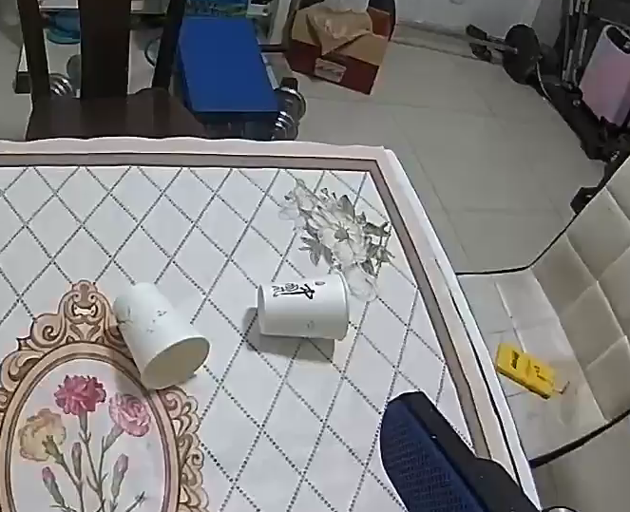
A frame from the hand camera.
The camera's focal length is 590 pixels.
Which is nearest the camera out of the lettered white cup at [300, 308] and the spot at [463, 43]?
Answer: the lettered white cup at [300, 308]
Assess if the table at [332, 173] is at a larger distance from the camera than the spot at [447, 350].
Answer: yes
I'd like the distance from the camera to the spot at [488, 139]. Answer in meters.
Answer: 2.463 m
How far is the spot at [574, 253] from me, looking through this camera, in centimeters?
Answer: 118.1 cm
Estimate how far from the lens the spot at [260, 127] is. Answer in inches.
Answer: 72.3 in
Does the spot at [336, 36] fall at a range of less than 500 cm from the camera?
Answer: yes
